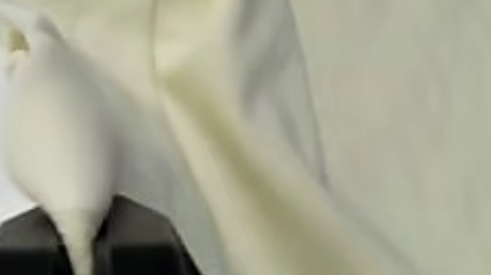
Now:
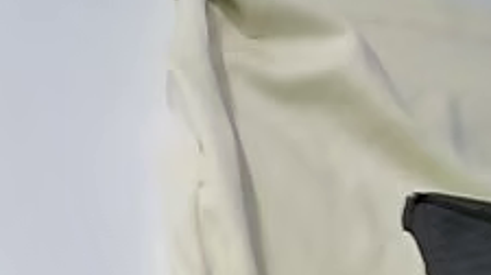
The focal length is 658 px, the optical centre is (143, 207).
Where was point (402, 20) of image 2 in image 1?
out of view
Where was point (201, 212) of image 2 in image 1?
out of view
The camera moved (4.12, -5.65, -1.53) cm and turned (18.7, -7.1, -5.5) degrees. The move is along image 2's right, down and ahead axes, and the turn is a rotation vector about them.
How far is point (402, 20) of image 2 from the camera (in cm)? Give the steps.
In image 1: out of view, so can't triangulate
Depth by eye ≈ 32.4 cm
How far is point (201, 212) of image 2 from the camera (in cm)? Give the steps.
In image 1: out of view, so can't triangulate
Depth by eye ≈ 24.9 cm
